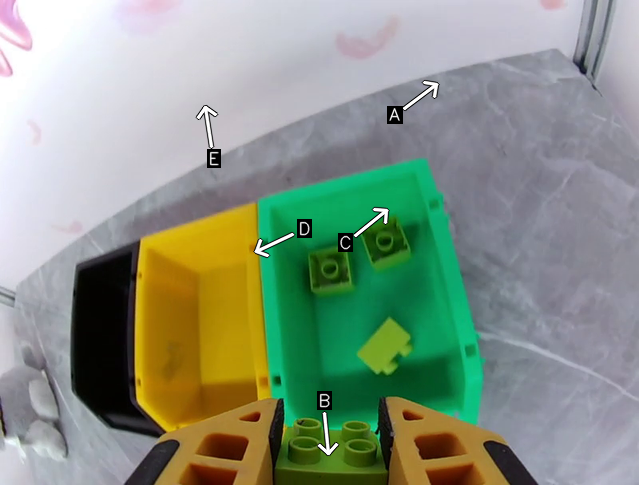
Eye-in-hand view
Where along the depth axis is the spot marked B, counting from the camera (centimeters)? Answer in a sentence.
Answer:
Seen from the camera, the spot marked B lies at a depth of 7 centimetres.
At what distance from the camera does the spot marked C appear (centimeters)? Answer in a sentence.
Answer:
The range from the camera to the spot marked C is 25 centimetres.
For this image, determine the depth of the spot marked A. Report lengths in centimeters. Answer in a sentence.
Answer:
Looking through the camera, the spot marked A is about 32 centimetres away.
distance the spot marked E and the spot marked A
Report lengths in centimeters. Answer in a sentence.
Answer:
The Euclidean distance from the spot marked E to the spot marked A measures 25 centimetres.
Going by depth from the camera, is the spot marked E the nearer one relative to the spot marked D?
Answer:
no
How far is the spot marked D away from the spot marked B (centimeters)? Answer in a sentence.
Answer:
The straight-line distance between the spot marked D and the spot marked B is 16 centimetres.
